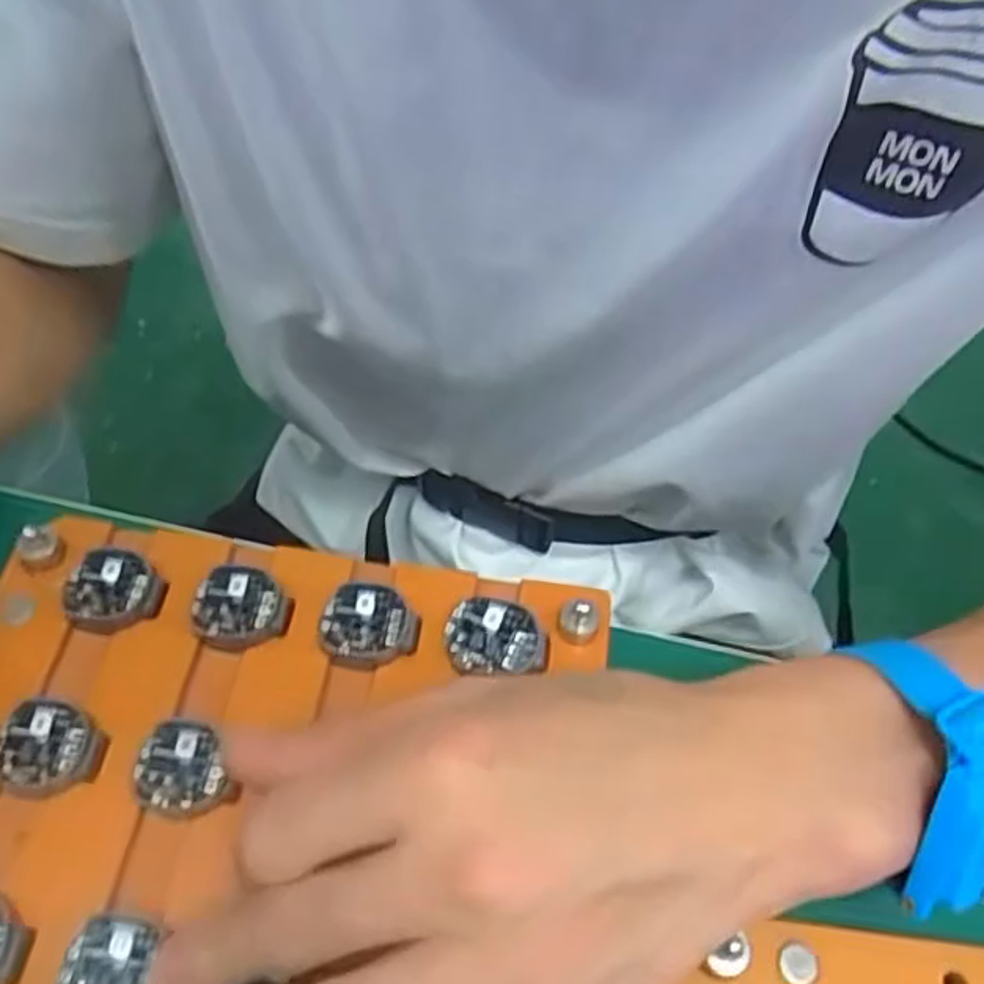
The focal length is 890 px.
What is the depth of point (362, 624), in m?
0.27
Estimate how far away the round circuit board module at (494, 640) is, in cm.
26.8
